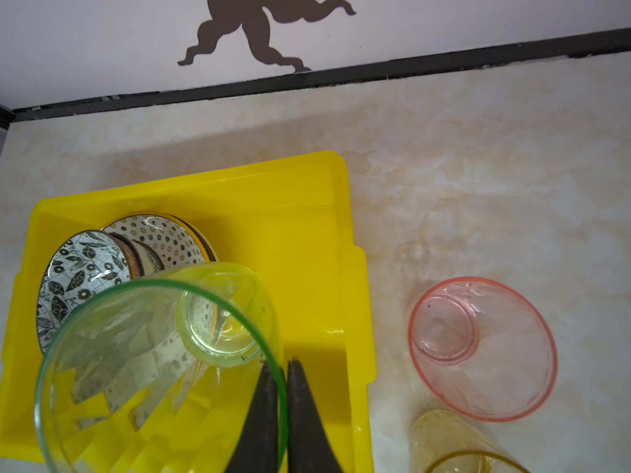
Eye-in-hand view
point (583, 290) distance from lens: 27.1 cm
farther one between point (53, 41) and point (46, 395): point (53, 41)
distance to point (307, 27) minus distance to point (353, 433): 13.2 cm
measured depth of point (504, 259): 28.4 cm
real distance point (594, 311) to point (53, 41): 70.3 cm
